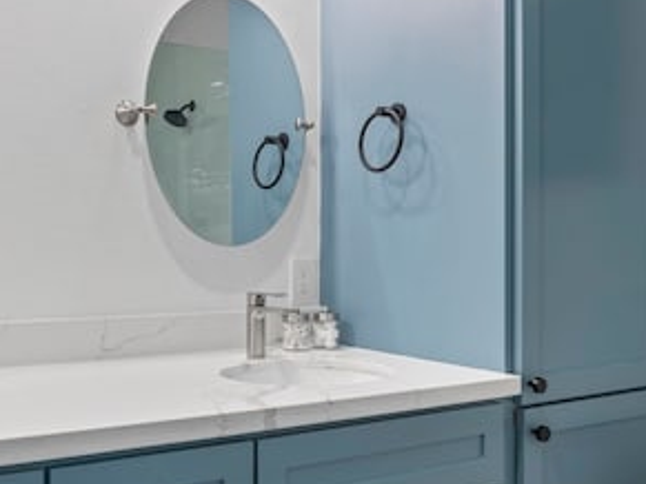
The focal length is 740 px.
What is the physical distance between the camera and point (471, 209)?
5.86 feet

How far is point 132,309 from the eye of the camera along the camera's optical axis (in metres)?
1.84

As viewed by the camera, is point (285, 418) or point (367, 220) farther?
point (367, 220)

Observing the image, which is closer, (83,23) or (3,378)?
(3,378)

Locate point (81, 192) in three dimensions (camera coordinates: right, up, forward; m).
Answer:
(-0.60, 0.12, 1.76)

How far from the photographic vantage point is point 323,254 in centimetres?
221

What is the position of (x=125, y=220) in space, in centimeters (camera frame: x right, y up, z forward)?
(-50, 5, 184)

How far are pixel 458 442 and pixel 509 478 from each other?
19 cm

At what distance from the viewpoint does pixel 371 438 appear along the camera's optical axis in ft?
4.66

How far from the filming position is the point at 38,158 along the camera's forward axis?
170cm

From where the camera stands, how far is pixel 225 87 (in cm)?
204

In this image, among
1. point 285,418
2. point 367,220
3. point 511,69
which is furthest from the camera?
point 367,220

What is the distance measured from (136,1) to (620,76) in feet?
3.96

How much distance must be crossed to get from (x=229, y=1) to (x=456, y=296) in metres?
1.00

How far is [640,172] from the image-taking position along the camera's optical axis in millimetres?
2008

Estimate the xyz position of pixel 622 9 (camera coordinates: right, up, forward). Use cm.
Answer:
(70, 56, 198)

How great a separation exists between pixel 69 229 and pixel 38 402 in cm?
61

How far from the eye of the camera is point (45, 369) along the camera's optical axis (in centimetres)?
160

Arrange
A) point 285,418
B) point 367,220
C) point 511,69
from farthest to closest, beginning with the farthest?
1. point 367,220
2. point 511,69
3. point 285,418

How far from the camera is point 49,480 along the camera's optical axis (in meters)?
1.03

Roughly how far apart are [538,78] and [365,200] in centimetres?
53

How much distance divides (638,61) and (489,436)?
103cm

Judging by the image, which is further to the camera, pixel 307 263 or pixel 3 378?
pixel 307 263
